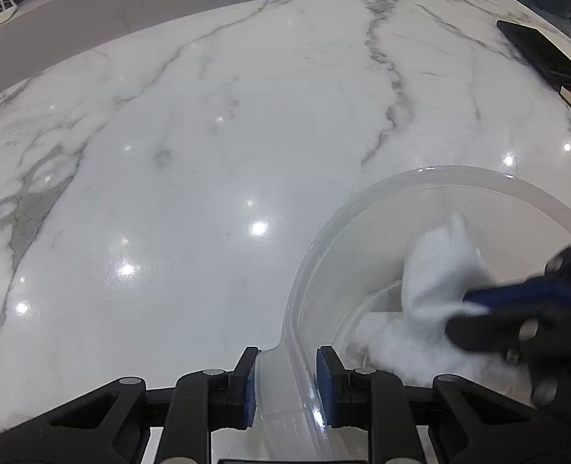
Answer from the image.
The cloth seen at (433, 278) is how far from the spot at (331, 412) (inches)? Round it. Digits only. 3
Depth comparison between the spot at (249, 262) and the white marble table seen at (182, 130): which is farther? white marble table seen at (182, 130)
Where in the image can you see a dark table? Not in this picture
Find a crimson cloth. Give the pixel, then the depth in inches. No crimson cloth in this image
